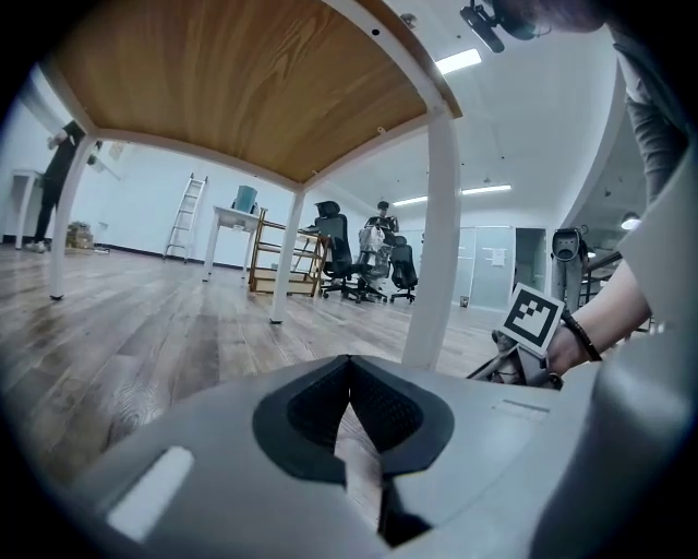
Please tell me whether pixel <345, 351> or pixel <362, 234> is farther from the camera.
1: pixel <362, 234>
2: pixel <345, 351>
1
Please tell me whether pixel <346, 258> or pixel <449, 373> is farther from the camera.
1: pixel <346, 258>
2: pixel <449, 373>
1
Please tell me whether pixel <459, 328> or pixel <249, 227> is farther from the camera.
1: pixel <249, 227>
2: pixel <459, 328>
1
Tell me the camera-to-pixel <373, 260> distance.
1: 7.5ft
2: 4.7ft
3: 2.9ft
1
